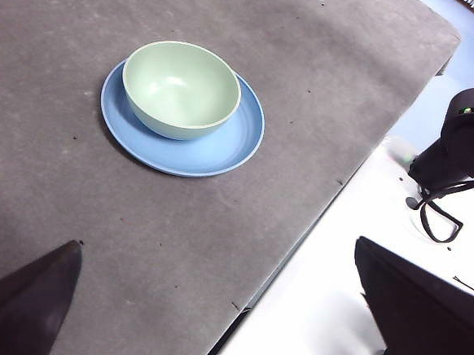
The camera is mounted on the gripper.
The blue plate at (212, 155) lies ahead of the gripper tips, along the gripper axis, by 12.5 in.
Relative to my fingers, the blue plate at (212, 155) is on my left.
The green bowl at (183, 90) is positioned to the gripper's left.
To be level with the green bowl at (183, 90), the gripper must still advance 15.2 in.
